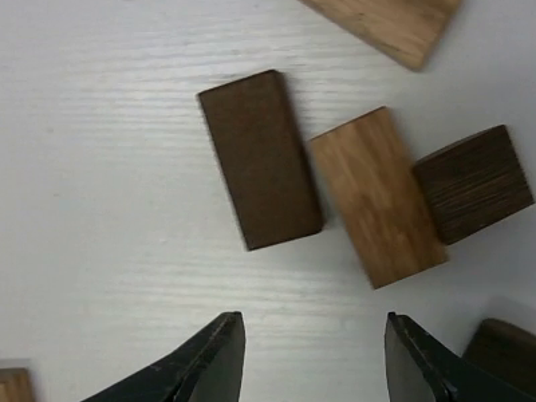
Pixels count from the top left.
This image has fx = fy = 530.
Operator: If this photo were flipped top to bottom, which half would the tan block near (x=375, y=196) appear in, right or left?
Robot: right
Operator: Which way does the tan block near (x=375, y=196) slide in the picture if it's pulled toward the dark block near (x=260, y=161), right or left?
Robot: left
